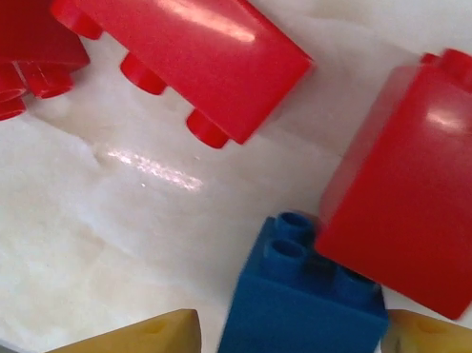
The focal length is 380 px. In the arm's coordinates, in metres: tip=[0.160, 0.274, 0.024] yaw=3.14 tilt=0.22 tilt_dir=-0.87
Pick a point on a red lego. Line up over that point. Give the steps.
Red lego: pixel (451, 168)
Going straight down, the gripper lands at: (291, 328)
Offset right in the picture ≈ 0.029 m
Offset up in the picture ≈ 0.045 m
Picture right, in the arm's axes = (cos(yaw), sin(yaw)) = (cos(3.14), sin(3.14)) = (-1.000, 0.002)
Picture up, in the arm's axes = (-sin(yaw), cos(yaw)) = (-0.002, -1.000)
Move = offset right × picture right + offset up × picture up = 0.029 × (-1.000, 0.002) + 0.045 × (-0.002, -1.000) = (-0.029, -0.045) m
Goal = tip + move = (0.160, 0.274) + (-0.029, -0.045) = (0.131, 0.229) m
Length of the move = √((-0.029)² + (-0.045)²) = 0.054 m
Already lined up (within 0.02 m)? 0.054 ≥ 0.02, so no
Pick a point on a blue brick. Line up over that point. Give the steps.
Blue brick: pixel (306, 324)
Going straight down, the gripper lands at: (291, 328)
Offset right in the picture ≈ 0.005 m
Offset up in the picture ≈ 0.012 m
Picture right, in the arm's axes = (cos(yaw), sin(yaw)) = (cos(3.14), sin(3.14)) = (-1.000, 0.002)
Picture up, in the arm's axes = (-sin(yaw), cos(yaw)) = (-0.002, -1.000)
Move = offset right × picture right + offset up × picture up = 0.005 × (-1.000, 0.002) + 0.012 × (-0.002, -1.000) = (-0.005, -0.012) m
Goal = tip + move = (0.160, 0.274) + (-0.005, -0.012) = (0.155, 0.262) m
Length of the move = √((-0.005)² + (-0.012)²) = 0.013 m
Already lined up (within 0.02 m)? 0.013 < 0.02, so yes
